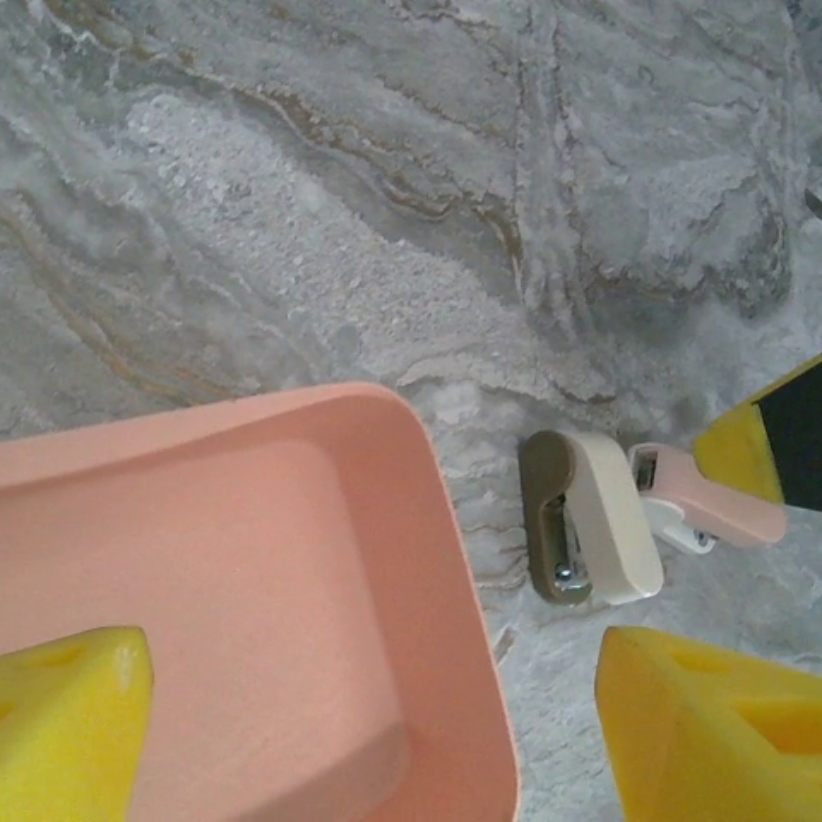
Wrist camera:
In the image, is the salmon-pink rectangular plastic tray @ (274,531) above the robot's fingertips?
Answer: Yes.
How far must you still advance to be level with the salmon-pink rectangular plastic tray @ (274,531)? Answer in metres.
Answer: Approximately 0.100 m.
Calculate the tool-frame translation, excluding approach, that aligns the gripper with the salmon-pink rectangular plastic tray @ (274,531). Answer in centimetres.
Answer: The gripper should go 3.0 cm left and 4.9 cm down.
